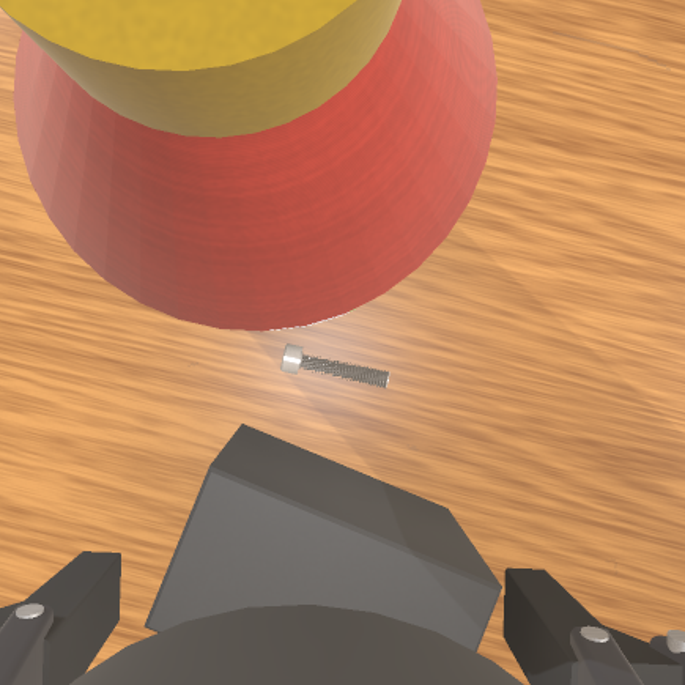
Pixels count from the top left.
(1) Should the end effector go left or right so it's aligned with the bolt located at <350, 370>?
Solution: right
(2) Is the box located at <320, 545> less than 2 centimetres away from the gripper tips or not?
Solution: No
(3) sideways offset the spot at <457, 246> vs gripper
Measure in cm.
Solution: 4.0 right
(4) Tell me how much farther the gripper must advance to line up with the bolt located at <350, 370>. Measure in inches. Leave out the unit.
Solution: 1.0
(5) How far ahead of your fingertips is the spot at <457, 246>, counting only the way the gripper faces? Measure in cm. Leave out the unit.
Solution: 3.0
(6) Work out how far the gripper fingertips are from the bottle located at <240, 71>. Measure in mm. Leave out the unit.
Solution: 139
